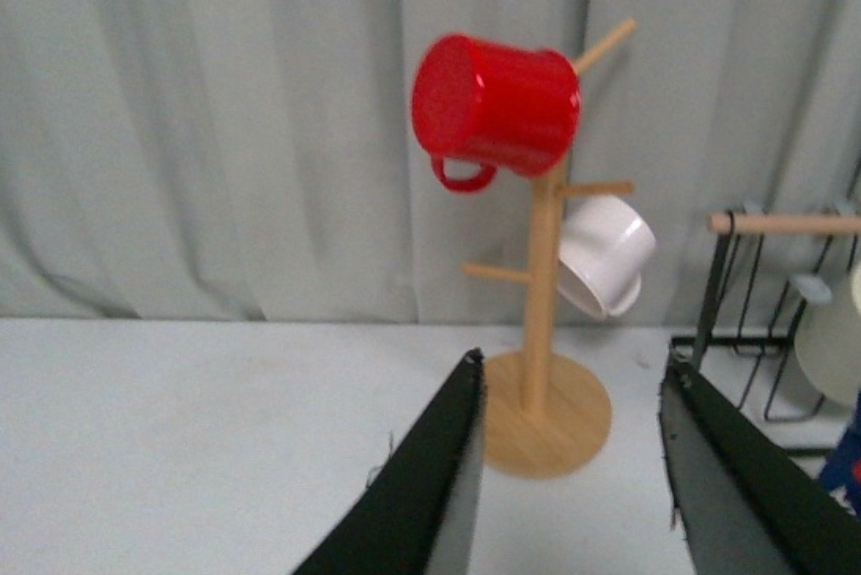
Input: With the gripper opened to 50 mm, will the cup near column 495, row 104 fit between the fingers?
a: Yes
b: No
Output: b
